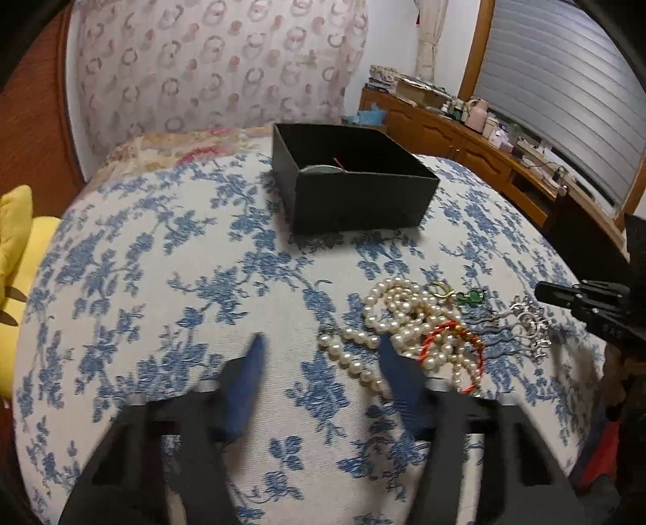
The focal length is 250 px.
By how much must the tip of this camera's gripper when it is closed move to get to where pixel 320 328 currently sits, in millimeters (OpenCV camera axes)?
(-1, -2, 16)

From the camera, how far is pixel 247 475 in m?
0.086

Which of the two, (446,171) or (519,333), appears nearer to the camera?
(519,333)

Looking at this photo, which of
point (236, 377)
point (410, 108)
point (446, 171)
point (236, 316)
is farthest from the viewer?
point (410, 108)

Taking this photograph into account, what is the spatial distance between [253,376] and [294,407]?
0.119 ft

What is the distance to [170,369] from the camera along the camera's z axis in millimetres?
113

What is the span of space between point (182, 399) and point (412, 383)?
0.082 m

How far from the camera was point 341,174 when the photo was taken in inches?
6.37

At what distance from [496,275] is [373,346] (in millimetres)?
164

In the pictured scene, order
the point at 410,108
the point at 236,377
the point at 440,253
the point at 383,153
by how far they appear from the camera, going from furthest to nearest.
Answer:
the point at 410,108, the point at 383,153, the point at 440,253, the point at 236,377

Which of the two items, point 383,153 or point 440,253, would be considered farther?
point 383,153

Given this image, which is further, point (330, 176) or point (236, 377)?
point (330, 176)

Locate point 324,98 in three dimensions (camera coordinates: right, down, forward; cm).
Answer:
(1.3, -148.9, 171.8)

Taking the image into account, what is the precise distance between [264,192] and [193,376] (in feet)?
0.601

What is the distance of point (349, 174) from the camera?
164mm

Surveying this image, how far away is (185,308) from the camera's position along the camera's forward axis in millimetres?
140

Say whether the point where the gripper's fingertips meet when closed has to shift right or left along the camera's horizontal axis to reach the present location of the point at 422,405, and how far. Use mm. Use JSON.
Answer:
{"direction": "right", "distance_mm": 35}

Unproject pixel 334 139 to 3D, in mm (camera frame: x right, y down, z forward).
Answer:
(13, -156, 256)

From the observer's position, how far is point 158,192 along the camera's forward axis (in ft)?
0.717

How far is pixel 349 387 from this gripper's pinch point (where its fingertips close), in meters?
0.031

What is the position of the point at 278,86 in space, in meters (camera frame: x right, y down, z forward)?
(-0.349, -1.492, 1.531)

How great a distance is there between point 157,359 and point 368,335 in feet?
0.421

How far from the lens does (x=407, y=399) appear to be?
0.261ft

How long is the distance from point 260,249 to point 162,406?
0.446ft

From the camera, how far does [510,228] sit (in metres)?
0.283

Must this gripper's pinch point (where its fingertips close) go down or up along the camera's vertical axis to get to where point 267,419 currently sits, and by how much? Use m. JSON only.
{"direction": "down", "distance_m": 0.038}

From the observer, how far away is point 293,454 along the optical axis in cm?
9.7
